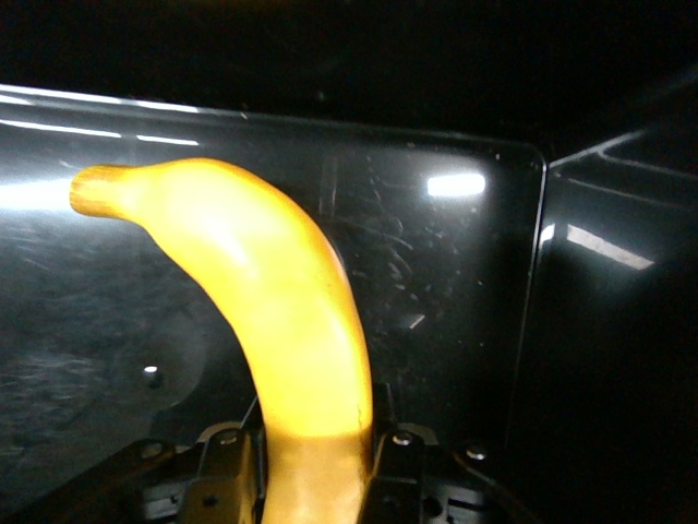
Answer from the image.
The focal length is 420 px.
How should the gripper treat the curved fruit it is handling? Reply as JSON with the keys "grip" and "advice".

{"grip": "gentle but secure", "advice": "avoid squeezing hard, and lower it slowly before letting go"}

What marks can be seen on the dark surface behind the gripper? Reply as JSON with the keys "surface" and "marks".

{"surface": "glossy black", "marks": "light scratches and scuffs"}

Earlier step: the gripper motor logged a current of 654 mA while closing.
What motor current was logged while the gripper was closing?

654 mA

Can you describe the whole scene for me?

A yellow banana is held between the dark jaws of a gripper at the bottom of the view. Behind it is a shiny black container with scuffed surfaces and bright reflections of lights.

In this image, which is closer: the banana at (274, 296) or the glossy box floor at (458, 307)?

banana

